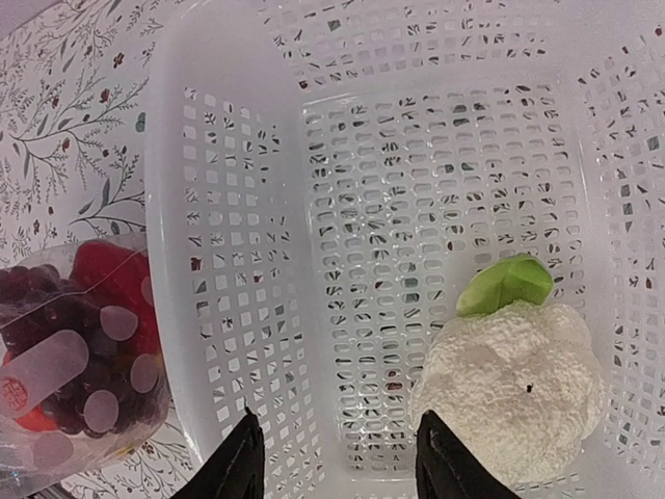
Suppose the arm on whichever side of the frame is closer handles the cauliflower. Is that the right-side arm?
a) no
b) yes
b

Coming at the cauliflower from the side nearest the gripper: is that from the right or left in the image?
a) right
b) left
b

